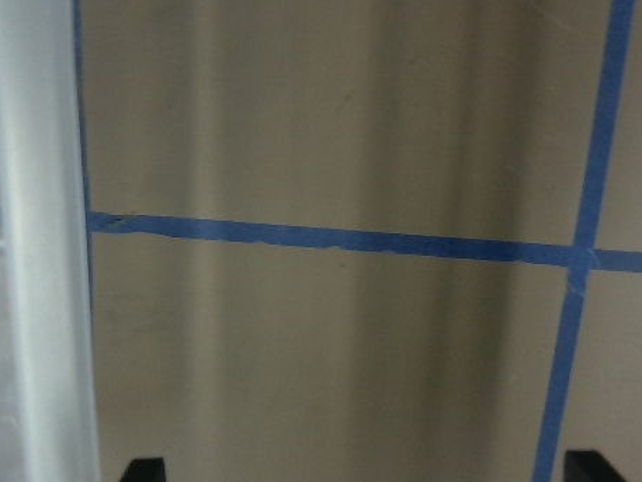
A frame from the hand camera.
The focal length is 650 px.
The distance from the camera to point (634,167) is 0.294 m.
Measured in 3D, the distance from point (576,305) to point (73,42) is 0.263 m.
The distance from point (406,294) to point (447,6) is 0.132 m.
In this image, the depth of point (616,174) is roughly 0.295 m.
